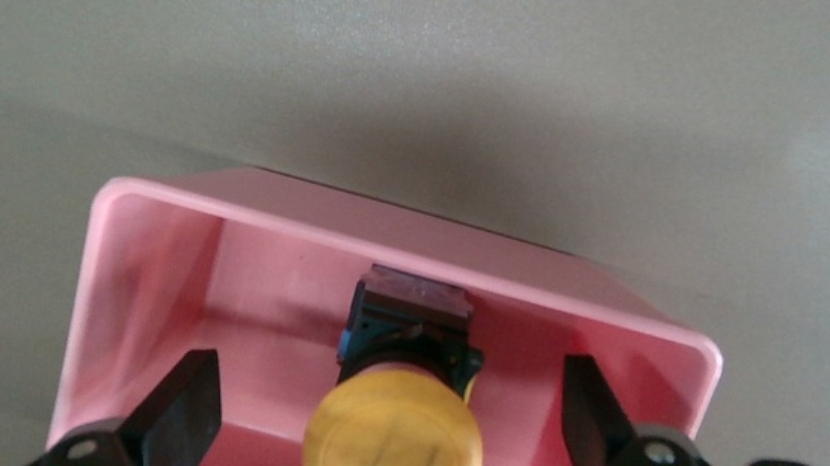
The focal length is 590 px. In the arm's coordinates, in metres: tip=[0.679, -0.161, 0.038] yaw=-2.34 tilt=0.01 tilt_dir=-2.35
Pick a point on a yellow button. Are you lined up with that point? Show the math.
Yellow button: pixel (393, 441)
Where the gripper would land: (396, 368)
Error right in the picture ≈ 0.001 m
Error up in the picture ≈ 0.006 m (measured in the arm's xy plane; from this camera angle, the point appears below the landing spot)
Picture right, in the arm's axes = (cos(yaw), sin(yaw)) = (cos(-2.34), sin(-2.34)) = (-0.696, -0.718)
Picture up, in the arm's axes = (-sin(yaw), cos(yaw)) = (0.718, -0.696)
Move = error right * picture right + error up * picture up = 0.001 * (-0.696, -0.718) + 0.006 * (0.718, -0.696) = (0.004, -0.005) m
Target = tip + move = (0.679, -0.161) + (0.004, -0.005) = (0.683, -0.166) m
Distance to move = sqrt(0.004^2 + (-0.005)^2) = 0.006 m
Lined up (within 0.02 m)? 0.006 < 0.02, so yes
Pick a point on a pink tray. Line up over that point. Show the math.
Pink tray: pixel (242, 263)
Where the gripper would land: (396, 368)
Error right in the picture ≈ -0.053 m
Error up in the picture ≈ 0.021 m
Picture right, in the arm's axes = (cos(yaw), sin(yaw)) = (cos(-2.34), sin(-2.34)) = (-0.696, -0.718)
Picture up, in the arm's axes = (-sin(yaw), cos(yaw)) = (0.718, -0.696)
Move = error right * picture right + error up * picture up = -0.053 * (-0.696, -0.718) + 0.021 * (0.718, -0.696) = (0.052, 0.023) m
Target = tip + move = (0.679, -0.161) + (0.052, 0.023) = (0.731, -0.138) m
Distance to move = sqrt(0.052^2 + 0.023^2) = 0.057 m
Lined up already (within 0.02 m)? 0.057 >= 0.02, so no
